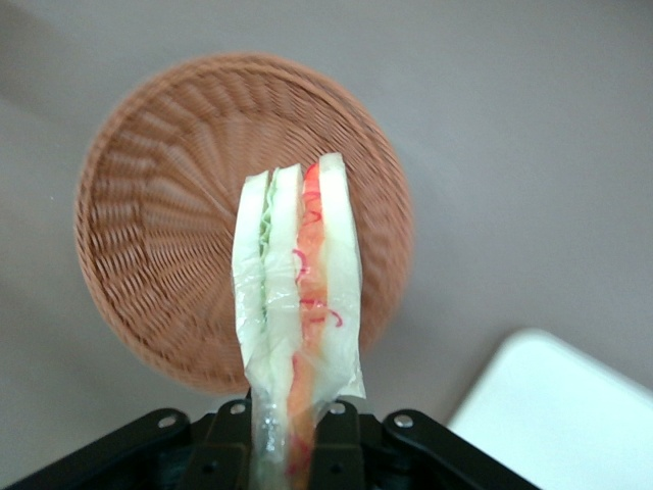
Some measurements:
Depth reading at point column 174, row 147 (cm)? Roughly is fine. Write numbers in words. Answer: thirty-seven centimetres
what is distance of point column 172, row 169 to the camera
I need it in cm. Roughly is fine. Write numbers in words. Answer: thirty-seven centimetres
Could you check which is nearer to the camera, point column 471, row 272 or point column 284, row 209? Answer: point column 284, row 209
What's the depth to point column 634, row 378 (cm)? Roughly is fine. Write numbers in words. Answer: thirty-eight centimetres
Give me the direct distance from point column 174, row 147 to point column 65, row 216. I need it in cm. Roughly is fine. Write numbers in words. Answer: fourteen centimetres
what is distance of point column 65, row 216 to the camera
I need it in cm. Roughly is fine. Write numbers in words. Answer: forty centimetres
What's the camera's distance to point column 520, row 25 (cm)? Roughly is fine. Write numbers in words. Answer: thirty-five centimetres
